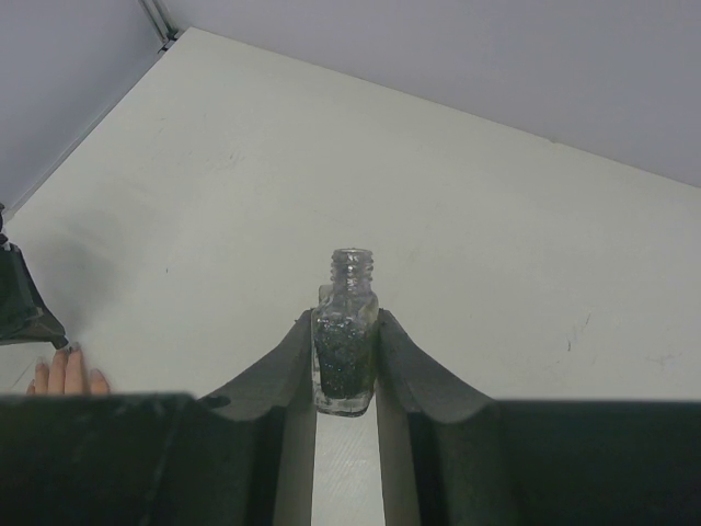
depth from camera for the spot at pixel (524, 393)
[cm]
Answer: 49.1 cm.
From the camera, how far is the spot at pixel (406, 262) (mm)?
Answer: 566 mm.
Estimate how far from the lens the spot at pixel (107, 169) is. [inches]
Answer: 26.7 in.
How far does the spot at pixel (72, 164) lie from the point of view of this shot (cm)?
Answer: 69.1 cm.
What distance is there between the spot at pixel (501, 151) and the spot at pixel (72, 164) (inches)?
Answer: 26.8 in.
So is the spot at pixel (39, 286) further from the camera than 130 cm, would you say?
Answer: No.
